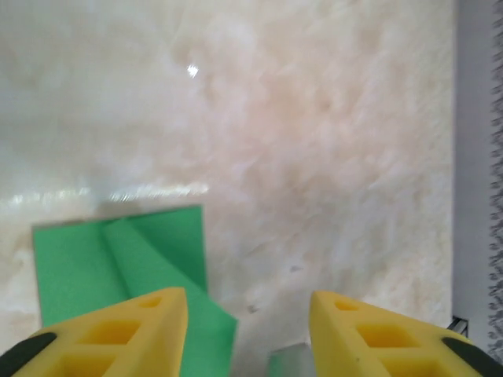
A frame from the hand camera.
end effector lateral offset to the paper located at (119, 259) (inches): 3 to the left
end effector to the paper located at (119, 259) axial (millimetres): 66
